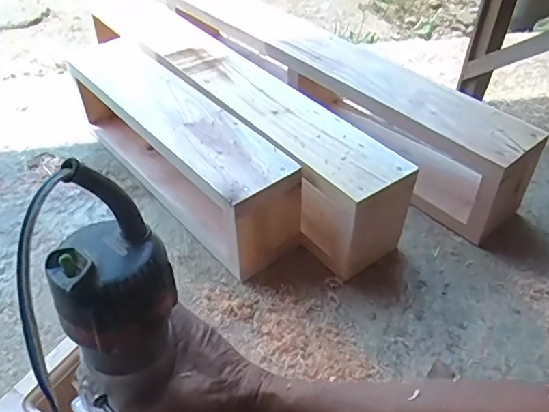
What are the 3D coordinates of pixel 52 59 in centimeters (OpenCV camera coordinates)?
(-58.6, -38.6, 134.6)

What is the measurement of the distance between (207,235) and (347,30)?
94.2 centimetres

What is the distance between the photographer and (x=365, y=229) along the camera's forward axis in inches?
25.34

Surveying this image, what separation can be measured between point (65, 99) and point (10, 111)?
109mm

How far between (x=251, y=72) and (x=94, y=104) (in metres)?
0.277

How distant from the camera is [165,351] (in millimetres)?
380

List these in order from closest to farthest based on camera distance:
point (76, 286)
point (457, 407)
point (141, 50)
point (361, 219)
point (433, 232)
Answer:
1. point (76, 286)
2. point (457, 407)
3. point (361, 219)
4. point (433, 232)
5. point (141, 50)

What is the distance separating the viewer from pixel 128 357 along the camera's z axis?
34.2 cm

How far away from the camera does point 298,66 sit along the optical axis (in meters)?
0.852

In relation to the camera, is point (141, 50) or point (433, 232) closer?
point (433, 232)

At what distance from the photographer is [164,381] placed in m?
0.378

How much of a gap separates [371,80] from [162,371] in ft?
1.873

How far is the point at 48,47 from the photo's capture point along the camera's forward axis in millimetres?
1402

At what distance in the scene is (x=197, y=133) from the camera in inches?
27.51

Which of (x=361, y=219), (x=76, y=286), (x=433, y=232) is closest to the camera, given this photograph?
(x=76, y=286)

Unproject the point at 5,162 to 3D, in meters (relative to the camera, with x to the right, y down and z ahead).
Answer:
(-0.475, -0.078, 0.899)

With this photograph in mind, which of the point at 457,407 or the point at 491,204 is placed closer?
the point at 457,407

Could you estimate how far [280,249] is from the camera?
724 millimetres

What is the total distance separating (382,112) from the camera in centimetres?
76.3

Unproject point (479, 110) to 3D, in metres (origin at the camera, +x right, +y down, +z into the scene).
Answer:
(0.292, -0.136, 0.725)

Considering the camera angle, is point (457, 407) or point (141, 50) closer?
point (457, 407)

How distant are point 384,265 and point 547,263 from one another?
237 mm

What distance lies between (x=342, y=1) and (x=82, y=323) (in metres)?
1.532
